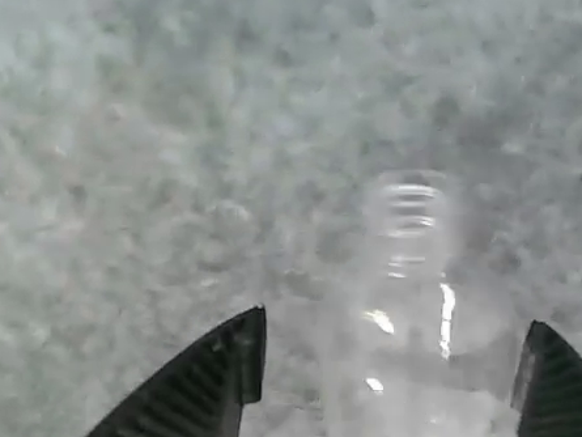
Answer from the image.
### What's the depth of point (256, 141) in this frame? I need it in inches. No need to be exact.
5 inches

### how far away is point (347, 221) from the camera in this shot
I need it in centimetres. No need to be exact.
14 centimetres

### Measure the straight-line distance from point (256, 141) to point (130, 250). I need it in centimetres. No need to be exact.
4 centimetres

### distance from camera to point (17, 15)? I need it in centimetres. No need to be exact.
13 centimetres

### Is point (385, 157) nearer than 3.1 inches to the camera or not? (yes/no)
no

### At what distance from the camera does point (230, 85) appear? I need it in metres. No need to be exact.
0.13 metres

